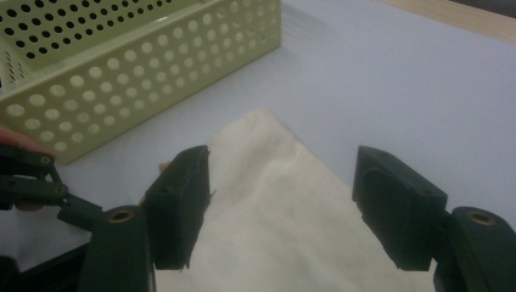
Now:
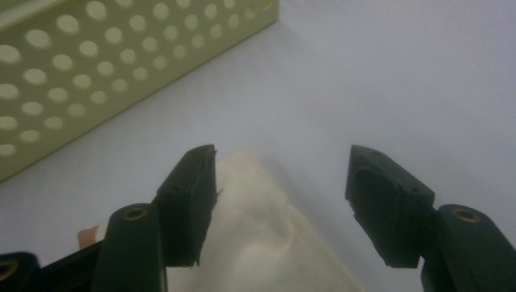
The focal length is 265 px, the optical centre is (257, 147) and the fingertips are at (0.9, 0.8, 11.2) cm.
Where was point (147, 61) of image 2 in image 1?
[173, 80]
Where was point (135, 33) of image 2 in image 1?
[166, 62]
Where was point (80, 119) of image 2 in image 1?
[128, 118]
